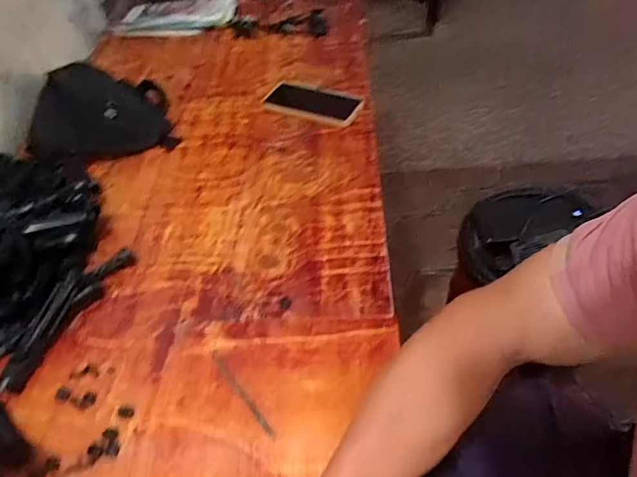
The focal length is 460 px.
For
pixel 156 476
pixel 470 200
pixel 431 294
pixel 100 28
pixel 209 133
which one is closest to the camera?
pixel 156 476

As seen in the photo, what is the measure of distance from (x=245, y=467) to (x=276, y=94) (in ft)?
1.967

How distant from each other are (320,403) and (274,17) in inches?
33.54

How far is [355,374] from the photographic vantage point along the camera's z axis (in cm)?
46.6

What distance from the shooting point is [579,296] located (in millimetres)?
334

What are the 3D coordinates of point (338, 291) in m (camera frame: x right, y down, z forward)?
(0.023, 0.062, 0.534)

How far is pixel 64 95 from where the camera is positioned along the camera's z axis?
28.65 inches

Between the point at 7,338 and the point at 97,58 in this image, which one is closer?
the point at 7,338

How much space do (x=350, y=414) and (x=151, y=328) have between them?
24.7 cm

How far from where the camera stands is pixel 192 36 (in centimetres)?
100.4

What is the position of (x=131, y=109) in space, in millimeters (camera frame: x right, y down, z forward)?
(-306, -211, 752)

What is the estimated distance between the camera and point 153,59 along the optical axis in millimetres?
1055

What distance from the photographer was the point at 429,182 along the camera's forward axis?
5.133 ft

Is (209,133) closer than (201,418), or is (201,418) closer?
(201,418)

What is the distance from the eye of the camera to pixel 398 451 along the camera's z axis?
37.0 centimetres

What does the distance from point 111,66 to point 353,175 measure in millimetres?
738

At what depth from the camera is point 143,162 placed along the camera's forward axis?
2.378 ft

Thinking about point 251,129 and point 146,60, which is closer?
point 251,129

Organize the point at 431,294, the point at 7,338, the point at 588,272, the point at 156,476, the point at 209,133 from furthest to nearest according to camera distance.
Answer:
the point at 431,294 → the point at 209,133 → the point at 7,338 → the point at 156,476 → the point at 588,272

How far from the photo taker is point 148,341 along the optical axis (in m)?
0.517

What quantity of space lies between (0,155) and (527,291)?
0.773m

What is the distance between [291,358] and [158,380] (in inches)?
5.45

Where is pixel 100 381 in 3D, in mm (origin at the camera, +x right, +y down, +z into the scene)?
(-231, 151, 488)
